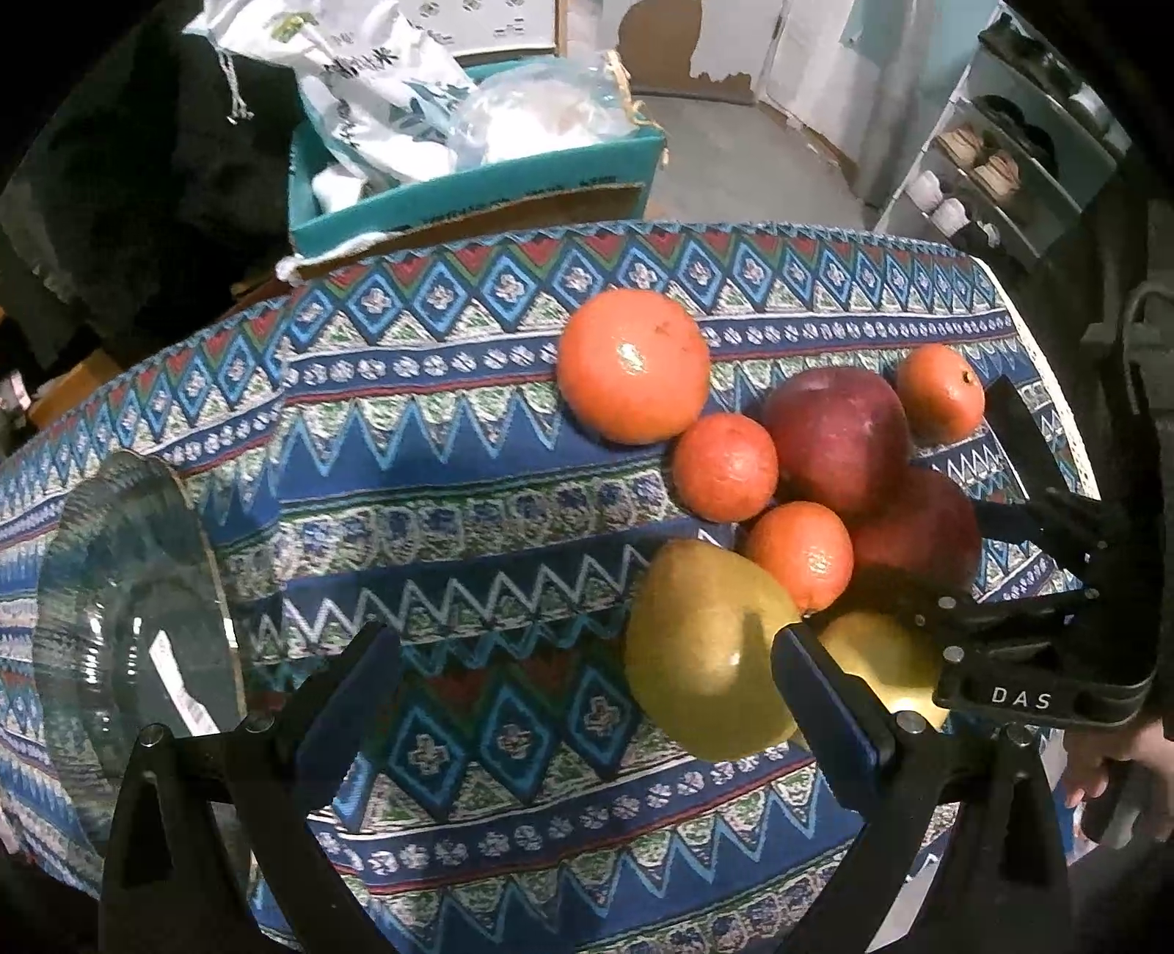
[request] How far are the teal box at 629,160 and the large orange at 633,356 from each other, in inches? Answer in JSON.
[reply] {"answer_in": 12.4}
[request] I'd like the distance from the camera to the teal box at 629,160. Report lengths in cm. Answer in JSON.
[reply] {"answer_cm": 33.4}
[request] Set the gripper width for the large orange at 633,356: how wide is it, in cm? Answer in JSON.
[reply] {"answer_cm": 6.0}
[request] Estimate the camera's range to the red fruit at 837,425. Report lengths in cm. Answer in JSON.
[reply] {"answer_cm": 15.5}
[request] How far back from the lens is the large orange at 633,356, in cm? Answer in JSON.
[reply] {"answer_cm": 15.8}
